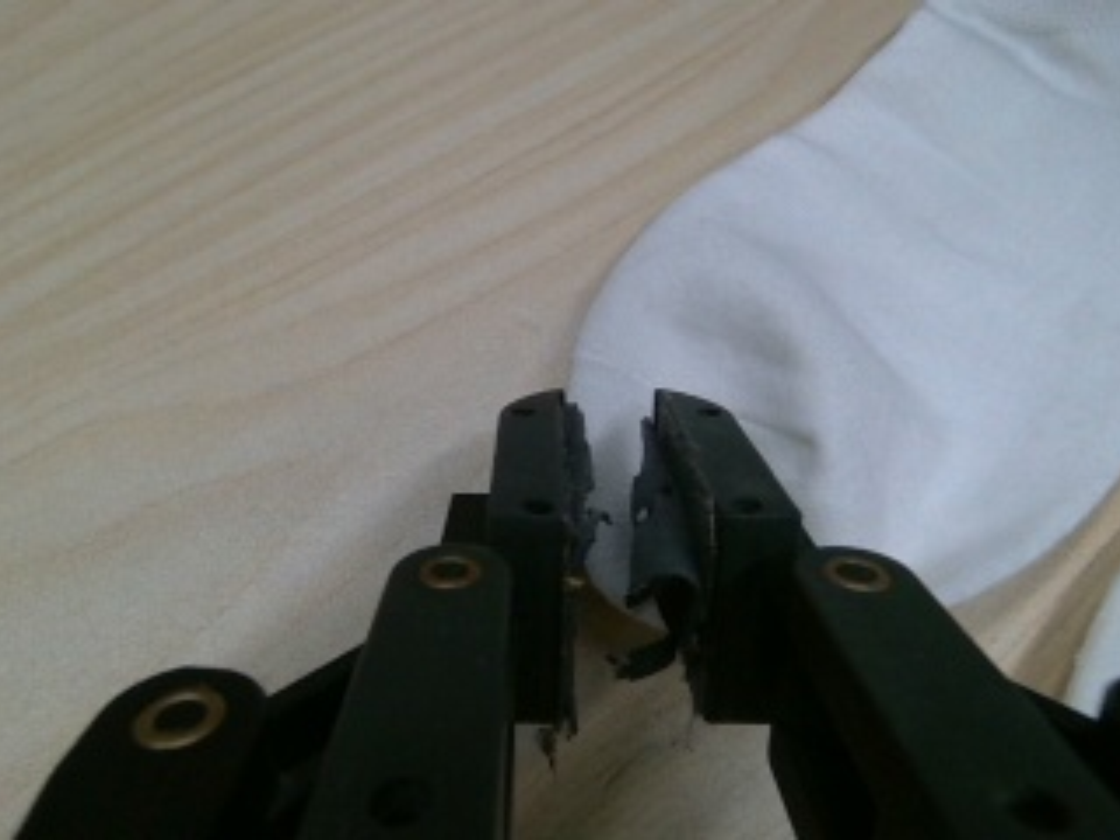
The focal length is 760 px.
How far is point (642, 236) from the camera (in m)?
0.13
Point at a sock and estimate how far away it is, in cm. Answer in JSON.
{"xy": [946, 285], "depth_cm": 13.6}
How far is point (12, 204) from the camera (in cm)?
13.3
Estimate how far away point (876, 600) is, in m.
0.06
